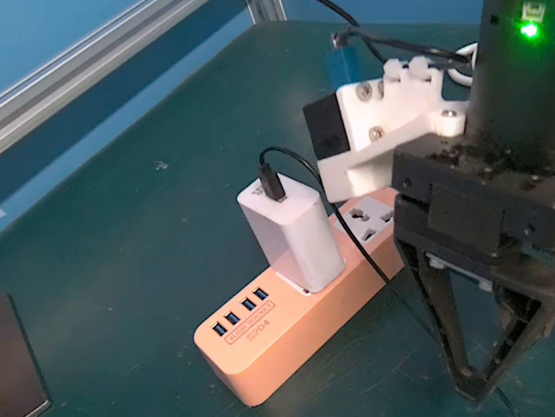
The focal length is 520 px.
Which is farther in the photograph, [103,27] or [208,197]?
[103,27]

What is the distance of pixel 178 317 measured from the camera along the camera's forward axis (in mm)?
357

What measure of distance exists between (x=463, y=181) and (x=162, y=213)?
33.2 cm

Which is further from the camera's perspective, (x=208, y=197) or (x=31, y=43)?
(x=31, y=43)

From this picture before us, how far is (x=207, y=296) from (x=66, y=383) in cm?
9.8

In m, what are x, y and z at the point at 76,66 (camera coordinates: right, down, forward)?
(-0.178, -0.118, 0.548)

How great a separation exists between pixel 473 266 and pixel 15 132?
0.461m

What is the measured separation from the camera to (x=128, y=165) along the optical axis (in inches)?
20.74

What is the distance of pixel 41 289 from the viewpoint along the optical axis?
431mm

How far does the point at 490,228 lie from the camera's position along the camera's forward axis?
14.8 centimetres

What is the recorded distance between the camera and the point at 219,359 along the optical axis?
0.280m

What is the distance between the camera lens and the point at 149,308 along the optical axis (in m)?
0.373

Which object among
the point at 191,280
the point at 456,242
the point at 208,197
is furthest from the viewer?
the point at 208,197

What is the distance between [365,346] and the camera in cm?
28.8

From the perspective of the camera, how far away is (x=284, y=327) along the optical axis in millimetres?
282

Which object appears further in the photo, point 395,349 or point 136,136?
point 136,136

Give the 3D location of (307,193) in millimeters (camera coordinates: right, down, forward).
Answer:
(18, -6, 278)

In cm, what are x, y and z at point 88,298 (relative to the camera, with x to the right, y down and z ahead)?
(-13.1, 6.4, 40.4)

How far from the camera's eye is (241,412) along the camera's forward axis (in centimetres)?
28.6

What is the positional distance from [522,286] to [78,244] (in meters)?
0.384

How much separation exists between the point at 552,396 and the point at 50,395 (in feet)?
0.982

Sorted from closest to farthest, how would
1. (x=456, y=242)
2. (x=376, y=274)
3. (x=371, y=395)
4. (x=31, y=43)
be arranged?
(x=456, y=242), (x=371, y=395), (x=376, y=274), (x=31, y=43)

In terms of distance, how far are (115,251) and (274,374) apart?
7.81 inches
